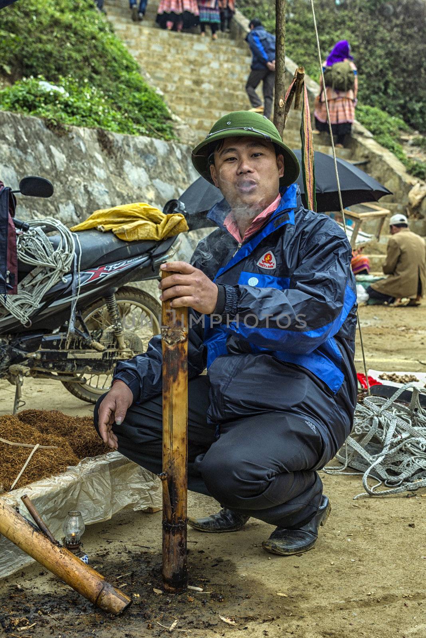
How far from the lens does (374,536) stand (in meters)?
2.83

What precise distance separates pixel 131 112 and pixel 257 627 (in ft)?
27.9

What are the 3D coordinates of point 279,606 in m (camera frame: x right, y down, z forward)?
(0.23, 1.01, 2.25)

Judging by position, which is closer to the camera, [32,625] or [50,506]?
[32,625]

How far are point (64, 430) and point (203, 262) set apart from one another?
1235mm

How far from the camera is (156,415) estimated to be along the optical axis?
9.07 feet

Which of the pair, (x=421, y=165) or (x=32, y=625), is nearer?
(x=32, y=625)

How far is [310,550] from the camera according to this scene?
2.71m

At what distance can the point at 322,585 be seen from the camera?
2.41 m

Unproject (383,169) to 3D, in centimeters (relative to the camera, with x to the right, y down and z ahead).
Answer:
(367, -321, 1382)

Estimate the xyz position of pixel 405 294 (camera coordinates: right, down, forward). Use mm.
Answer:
(3005, -390, 10062)

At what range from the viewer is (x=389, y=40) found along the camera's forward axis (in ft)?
66.2

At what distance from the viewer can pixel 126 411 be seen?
2746 mm

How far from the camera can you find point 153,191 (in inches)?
331

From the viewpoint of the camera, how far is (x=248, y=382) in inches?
96.3

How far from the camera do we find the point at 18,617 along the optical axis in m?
2.19

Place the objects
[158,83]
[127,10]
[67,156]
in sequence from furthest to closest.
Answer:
1. [127,10]
2. [158,83]
3. [67,156]

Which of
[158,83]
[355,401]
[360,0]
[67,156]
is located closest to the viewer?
[355,401]

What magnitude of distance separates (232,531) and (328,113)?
2655 mm

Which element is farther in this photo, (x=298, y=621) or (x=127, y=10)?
(x=127, y=10)

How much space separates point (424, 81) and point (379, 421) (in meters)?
17.8

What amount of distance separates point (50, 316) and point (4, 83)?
18.6 ft

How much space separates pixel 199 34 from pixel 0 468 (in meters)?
16.6
